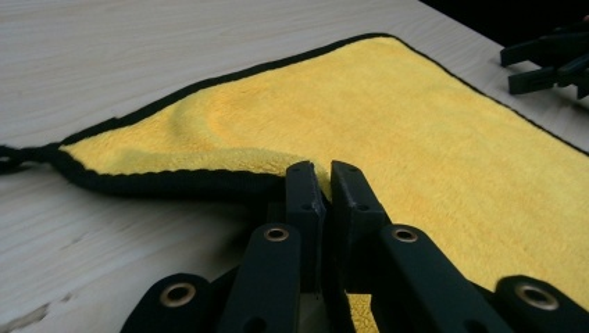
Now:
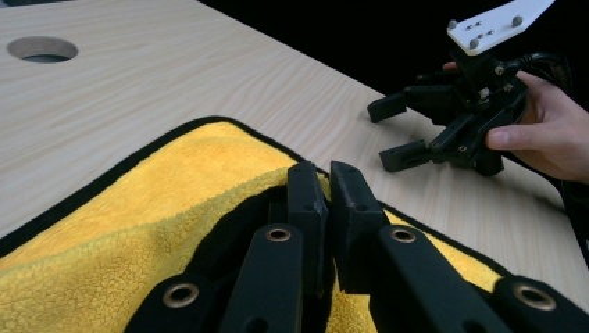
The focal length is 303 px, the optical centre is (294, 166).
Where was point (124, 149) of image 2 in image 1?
[333, 38]
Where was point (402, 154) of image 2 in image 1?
[529, 77]
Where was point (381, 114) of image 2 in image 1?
[511, 59]
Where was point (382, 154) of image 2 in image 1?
[511, 77]
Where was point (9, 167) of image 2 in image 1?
[280, 32]
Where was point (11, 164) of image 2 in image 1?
[281, 31]
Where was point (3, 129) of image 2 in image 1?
[272, 16]
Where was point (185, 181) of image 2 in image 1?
[373, 59]
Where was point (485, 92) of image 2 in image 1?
out of view
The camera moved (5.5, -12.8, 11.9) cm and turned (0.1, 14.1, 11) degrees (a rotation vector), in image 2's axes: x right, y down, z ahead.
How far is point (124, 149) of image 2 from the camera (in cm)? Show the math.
In image 1: (333, 38)
Lens distortion: small
Without the rotation = (333, 38) rotated by (-0.1, -14.1, -11) degrees = (233, 40)
Parallax in x = 233 - 124 = 109 px
Pixels from centre = 233 - 294 = -61 px
Depth = (focal length * move right - pixels from centre * move ahead) / parallax = (303 * 5.5 - (-61) * 11.9) / 109 = (1666.5 - (-725.9)) / 109 = 2392.4 / 109 = 21.9 cm
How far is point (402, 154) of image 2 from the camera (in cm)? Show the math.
In image 1: (529, 77)
Lens distortion: small
Without the rotation = (529, 77) rotated by (-0.1, -14.1, -11) degrees = (410, 58)
Parallax in y = 58 - 154 = -96 px
Pixels from centre = 58 - 166 = -108 px
Depth = (focal length * move down - pixels from centre * move ahead) / parallax = (303 * (-12.8) - (-108) * 11.9) / (-96) = (-3878.4 - (-1285.2)) / (-96) = -2593.2 / (-96) = 27.0 cm
